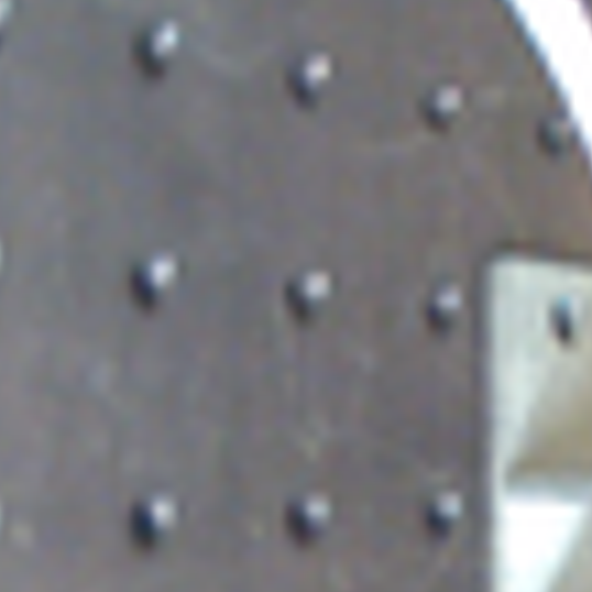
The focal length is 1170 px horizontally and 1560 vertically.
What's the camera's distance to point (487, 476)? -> 190 mm
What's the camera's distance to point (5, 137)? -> 153 mm
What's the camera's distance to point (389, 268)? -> 183 mm
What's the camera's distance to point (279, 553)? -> 169 mm
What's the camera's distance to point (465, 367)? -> 189 mm
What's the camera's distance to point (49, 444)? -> 153 mm
